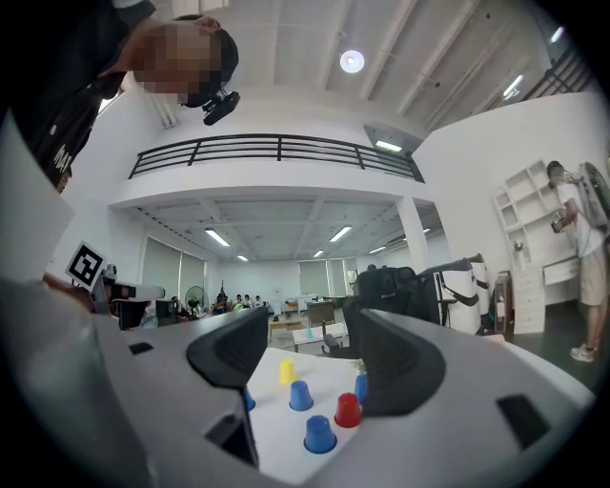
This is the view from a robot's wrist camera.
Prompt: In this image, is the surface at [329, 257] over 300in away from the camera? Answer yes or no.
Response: no

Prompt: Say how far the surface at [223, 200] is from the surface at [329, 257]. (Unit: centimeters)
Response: 514.6cm

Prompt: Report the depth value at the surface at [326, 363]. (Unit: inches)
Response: 20.7in

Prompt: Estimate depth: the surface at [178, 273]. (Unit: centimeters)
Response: 367.0cm

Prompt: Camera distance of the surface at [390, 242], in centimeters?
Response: 548.5cm

